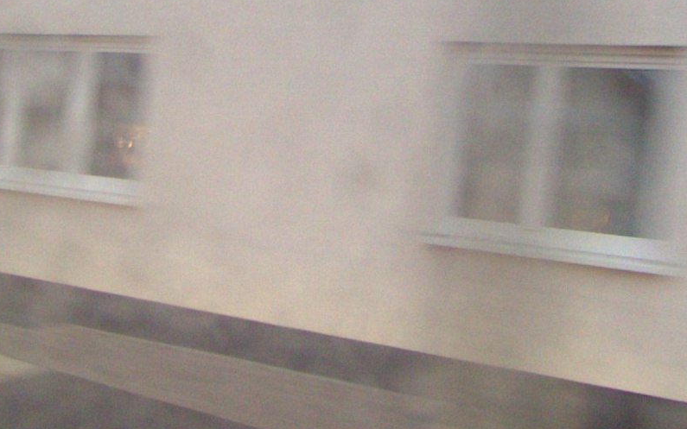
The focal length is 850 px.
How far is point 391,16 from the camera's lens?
5.76m

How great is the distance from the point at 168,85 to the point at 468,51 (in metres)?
2.27

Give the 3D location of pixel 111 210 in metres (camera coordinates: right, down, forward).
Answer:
(-1.84, -0.03, 6.60)

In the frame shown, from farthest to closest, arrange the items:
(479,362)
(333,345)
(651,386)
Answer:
(333,345) > (479,362) > (651,386)

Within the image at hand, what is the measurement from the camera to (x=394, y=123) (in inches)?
226

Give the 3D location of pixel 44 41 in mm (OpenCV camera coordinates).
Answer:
(-2520, -1398, 6972)

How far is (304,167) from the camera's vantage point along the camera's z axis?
19.7ft

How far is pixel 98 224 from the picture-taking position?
6.61 m

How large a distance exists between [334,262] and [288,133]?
952 millimetres

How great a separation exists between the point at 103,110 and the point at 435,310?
330cm

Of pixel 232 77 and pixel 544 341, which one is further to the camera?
pixel 232 77

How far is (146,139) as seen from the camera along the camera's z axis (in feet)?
21.4

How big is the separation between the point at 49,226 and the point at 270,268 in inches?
80.9

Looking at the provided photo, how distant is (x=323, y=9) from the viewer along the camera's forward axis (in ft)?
19.6

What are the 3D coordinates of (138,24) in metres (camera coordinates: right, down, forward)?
(-1.61, -1.44, 6.55)

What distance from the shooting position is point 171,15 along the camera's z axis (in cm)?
644

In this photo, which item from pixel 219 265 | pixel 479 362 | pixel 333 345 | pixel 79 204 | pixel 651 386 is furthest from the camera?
pixel 79 204

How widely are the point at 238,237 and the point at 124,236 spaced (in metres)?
1.02

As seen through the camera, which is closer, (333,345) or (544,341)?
(544,341)

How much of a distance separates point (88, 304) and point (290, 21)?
2.68 metres

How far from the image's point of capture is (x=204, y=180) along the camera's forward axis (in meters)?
6.28

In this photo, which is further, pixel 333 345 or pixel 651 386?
pixel 333 345

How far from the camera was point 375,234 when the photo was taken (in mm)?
5794
